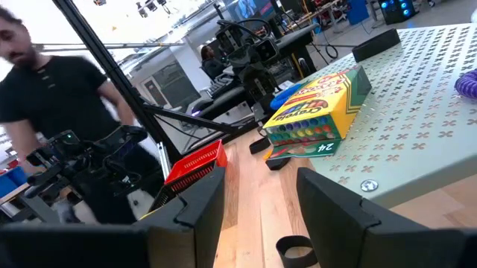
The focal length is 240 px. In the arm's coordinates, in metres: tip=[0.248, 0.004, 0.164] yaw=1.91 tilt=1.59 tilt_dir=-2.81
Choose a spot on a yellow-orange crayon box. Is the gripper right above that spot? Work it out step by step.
Yellow-orange crayon box: pixel (317, 129)
Going straight down, the gripper lands at: (308, 255)
Offset right in the image ~ 0.045 m
Offset up in the image ~ 0.102 m
Image right, in the arm's axes = (cos(yaw), sin(yaw)) = (cos(1.91), sin(1.91)) = (-0.333, 0.943)
Image up, in the arm's axes = (-sin(yaw), cos(yaw)) = (-0.943, -0.333)
Move = offset right * image right + offset up * image up = 0.045 * (-0.333, 0.943) + 0.102 * (-0.943, -0.333) = (-0.111, 0.008) m
Goal = tip + move = (0.248, 0.004) + (-0.111, 0.008) = (0.137, 0.012) m
Distance to move = sqrt((-0.111)**2 + 0.008**2) = 0.111 m
Lined up (within 0.02 m)? 0.111 >= 0.02, so no
